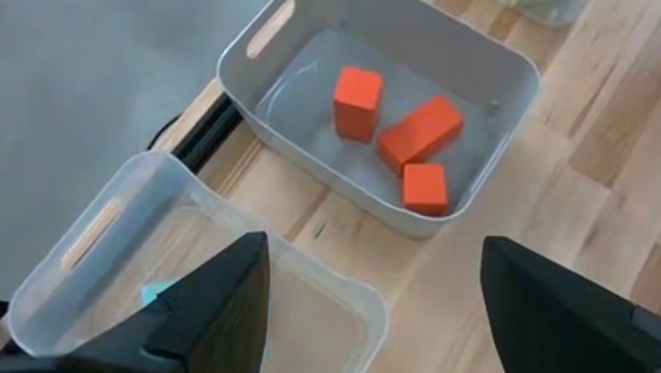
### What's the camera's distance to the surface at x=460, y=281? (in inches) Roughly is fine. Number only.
15

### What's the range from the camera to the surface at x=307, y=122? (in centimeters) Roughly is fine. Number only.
43

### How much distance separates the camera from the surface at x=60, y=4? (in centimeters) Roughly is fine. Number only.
157

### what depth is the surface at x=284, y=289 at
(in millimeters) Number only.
390

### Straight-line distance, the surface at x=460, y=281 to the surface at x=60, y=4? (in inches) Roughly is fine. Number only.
63

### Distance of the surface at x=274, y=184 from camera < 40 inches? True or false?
true

